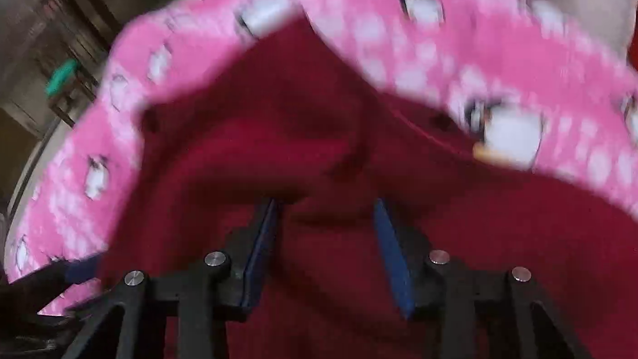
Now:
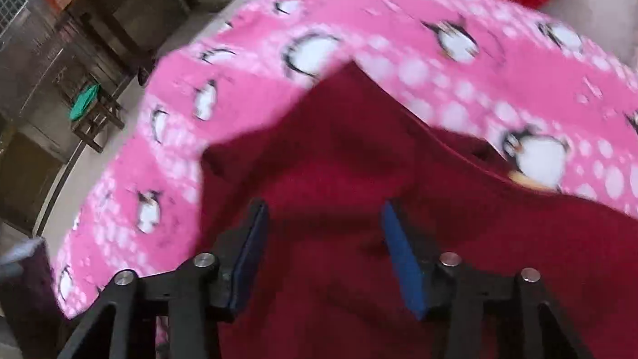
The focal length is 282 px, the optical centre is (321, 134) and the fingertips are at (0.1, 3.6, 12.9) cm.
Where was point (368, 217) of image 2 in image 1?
[311, 184]
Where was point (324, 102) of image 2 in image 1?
[268, 58]
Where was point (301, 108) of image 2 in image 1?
[243, 63]
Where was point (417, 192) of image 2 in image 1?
[366, 161]
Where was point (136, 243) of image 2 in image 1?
[83, 209]
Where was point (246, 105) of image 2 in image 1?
[194, 65]
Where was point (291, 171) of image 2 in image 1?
[227, 129]
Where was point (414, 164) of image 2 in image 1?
[364, 130]
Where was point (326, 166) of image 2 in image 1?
[266, 125]
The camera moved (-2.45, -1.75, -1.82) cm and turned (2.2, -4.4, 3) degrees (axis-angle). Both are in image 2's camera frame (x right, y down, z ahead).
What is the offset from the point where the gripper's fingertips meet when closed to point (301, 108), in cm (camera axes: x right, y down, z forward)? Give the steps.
Match in image 1: (243, 63)
Lens distortion: too large to triangulate
Depth by eye ≈ 17.0 cm
Right of the camera = (x - centre x) × depth / focal length = (301 - 321) × 17.0 / 282 = -1.2 cm
Down from the camera = (y - centre y) × depth / focal length = (108 - 134) × 17.0 / 282 = -1.6 cm
Offset = (right, down, depth) - fingertips = (-1.2, -1.6, 17.0) - (0.1, 3.6, 12.9) = (-1.3, -5.2, 4.1) cm
Between the fingers? no
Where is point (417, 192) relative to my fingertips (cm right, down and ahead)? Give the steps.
Match in image 1: (366, 161)
Lens distortion: too large to triangulate
Depth by eye ≈ 13.8 cm
Right of the camera ≈ 5.0 cm
Down from the camera ≈ 3.0 cm
Offset = (right, down, depth) - fingertips = (5.0, 3.0, 13.8) - (0.1, 3.6, 12.9) = (4.9, -0.6, 0.9) cm
Between the fingers? maybe
